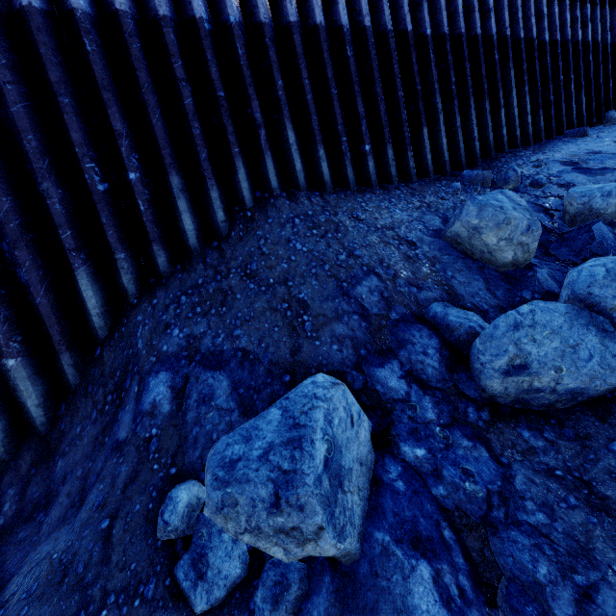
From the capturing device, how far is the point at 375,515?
86.4 inches

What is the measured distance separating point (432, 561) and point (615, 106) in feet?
44.5

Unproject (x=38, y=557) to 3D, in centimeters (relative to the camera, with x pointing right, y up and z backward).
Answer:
(-248, -230, -284)

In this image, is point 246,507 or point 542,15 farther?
point 542,15

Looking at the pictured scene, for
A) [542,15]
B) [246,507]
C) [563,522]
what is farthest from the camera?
[542,15]

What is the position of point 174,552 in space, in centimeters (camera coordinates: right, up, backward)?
(-105, -193, -243)

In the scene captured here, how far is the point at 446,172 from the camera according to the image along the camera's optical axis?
6.62 meters

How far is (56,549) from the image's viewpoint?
277 centimetres

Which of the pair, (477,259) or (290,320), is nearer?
(290,320)

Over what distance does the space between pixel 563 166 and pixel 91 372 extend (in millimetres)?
9144

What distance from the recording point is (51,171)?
154 inches

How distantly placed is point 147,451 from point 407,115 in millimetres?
7166

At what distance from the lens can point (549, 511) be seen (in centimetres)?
224

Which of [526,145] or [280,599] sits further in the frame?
[526,145]

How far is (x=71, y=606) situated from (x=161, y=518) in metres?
0.90

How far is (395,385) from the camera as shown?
10.4 ft

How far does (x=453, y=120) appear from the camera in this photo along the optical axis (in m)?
6.62

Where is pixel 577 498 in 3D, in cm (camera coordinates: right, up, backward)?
(198, -140, -227)

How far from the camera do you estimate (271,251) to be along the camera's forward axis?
4.47 meters

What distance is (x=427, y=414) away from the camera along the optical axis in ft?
9.52

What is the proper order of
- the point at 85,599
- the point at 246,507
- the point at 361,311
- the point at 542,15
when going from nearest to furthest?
the point at 246,507
the point at 85,599
the point at 361,311
the point at 542,15

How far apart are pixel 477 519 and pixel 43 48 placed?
6.60 meters

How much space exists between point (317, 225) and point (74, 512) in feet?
14.8
